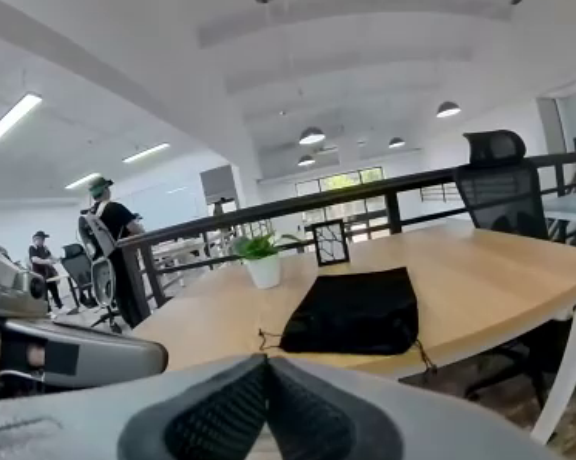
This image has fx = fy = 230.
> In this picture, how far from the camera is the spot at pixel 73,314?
2995 mm.
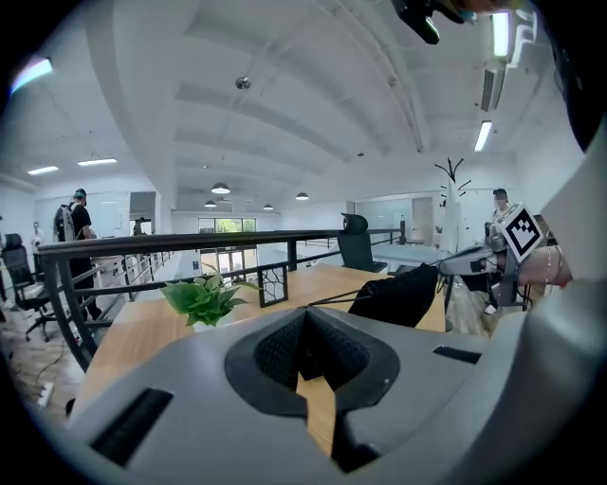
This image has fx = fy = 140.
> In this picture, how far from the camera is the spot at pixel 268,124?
2870 mm.
